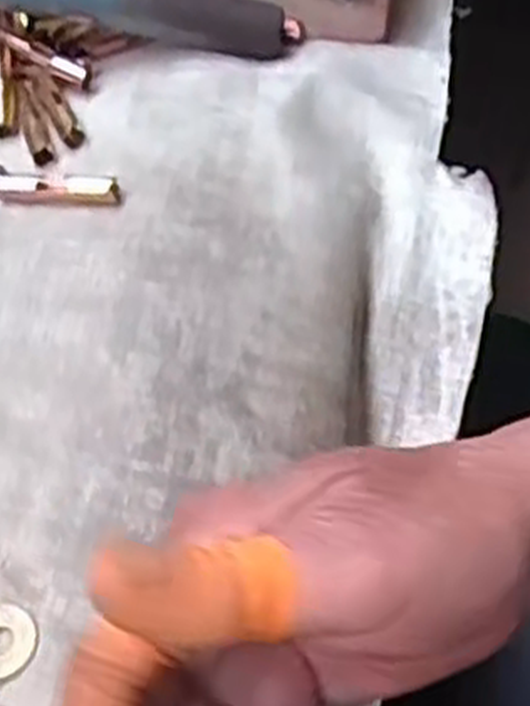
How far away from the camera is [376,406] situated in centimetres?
41.2

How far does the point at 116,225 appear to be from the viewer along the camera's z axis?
1.376 ft

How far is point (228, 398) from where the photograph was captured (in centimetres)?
37.2

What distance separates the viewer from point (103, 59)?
19.10 inches

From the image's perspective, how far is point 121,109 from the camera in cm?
46.0

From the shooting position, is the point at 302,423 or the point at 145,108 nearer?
the point at 302,423

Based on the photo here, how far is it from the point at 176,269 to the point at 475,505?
17.3 centimetres

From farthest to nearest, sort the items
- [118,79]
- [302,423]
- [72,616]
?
[118,79]
[302,423]
[72,616]

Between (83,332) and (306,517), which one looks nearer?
(306,517)

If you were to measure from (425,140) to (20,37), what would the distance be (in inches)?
6.82

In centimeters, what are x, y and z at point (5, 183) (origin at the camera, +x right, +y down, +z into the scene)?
(-9.9, -6.4, 42.7)

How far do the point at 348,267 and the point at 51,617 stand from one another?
176mm

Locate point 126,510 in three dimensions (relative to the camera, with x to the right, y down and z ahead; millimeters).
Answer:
(-43, 49, 347)

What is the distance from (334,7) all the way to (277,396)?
202mm

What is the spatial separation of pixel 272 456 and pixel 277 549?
0.121m

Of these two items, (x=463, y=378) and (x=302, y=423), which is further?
(x=463, y=378)

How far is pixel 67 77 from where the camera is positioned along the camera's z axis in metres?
0.470

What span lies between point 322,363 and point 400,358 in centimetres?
4.6

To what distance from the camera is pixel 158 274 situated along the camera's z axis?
1.316 ft

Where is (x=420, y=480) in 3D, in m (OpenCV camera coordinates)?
(0.036, 0.029, 0.262)

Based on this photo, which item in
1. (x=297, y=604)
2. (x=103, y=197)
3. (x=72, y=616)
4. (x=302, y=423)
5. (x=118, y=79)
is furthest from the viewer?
(x=118, y=79)

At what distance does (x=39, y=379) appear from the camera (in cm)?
37.7

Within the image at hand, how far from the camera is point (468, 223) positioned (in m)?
0.444
